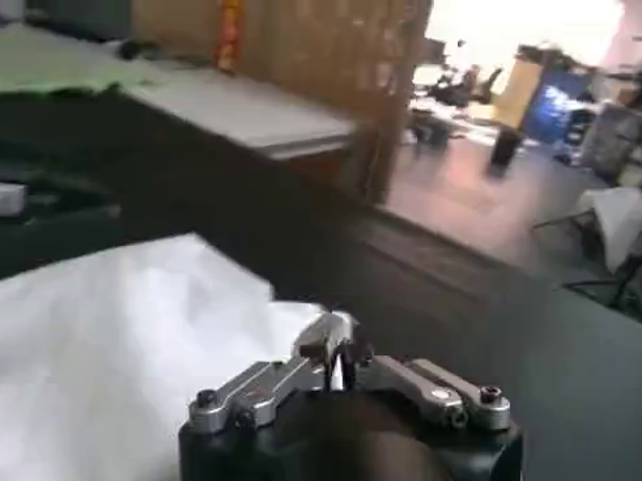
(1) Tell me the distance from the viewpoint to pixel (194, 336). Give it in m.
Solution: Approximately 0.26 meters
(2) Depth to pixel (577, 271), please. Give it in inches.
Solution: Approximately 107 inches
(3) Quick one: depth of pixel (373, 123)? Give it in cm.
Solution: Approximately 118 centimeters
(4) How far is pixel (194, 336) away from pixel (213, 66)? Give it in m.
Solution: Approximately 1.36 meters
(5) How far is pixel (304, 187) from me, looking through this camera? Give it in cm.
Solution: Approximately 61 centimeters
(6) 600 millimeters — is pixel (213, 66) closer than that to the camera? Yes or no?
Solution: No
